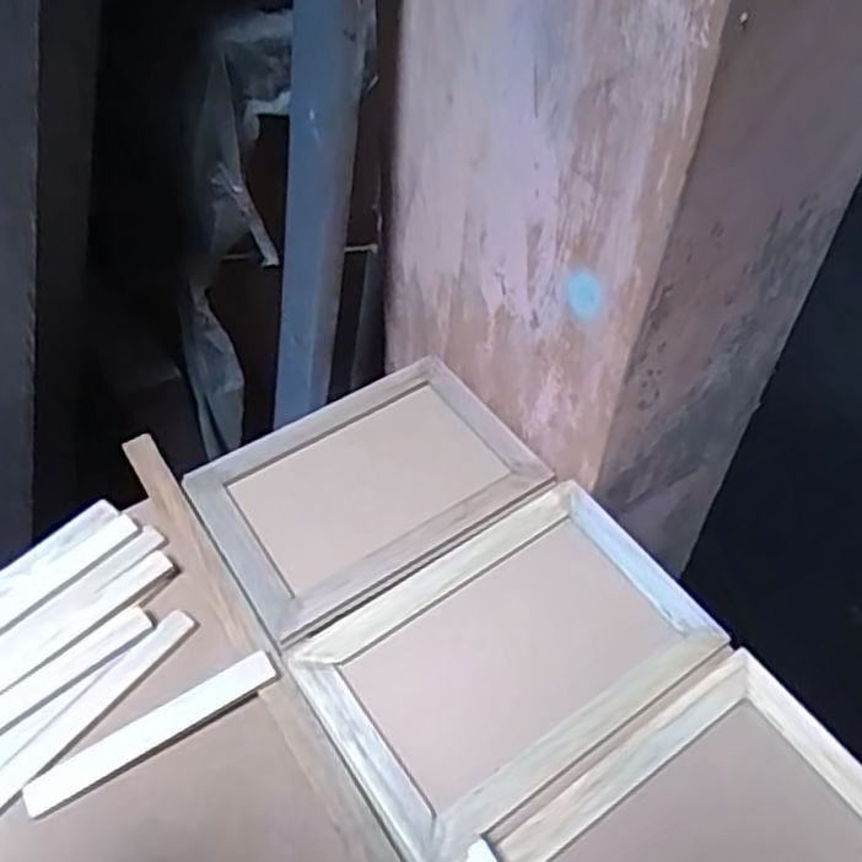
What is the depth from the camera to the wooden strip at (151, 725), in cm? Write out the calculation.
Opposite edges: (25, 805), (272, 664)
True size across the view ≈ 22.4 cm
Size in the image = √((272 − 25)² + (805 − 664)²) = 284 px
Focal length ≈ 840 px
Distance = focal length × true size / size in the image = 840 × 22.4 / 284 = 66.3 cm
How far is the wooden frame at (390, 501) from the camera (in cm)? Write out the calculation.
Opposite edges: (230, 570), (494, 414)
True size across the view ≈ 29.6 cm
Size in the image = √((494 − 230)² + (570 − 414)²) = 307 px
Distance = focal length × true size / size in the image = 840 × 29.6 / 307 = 81.0 cm
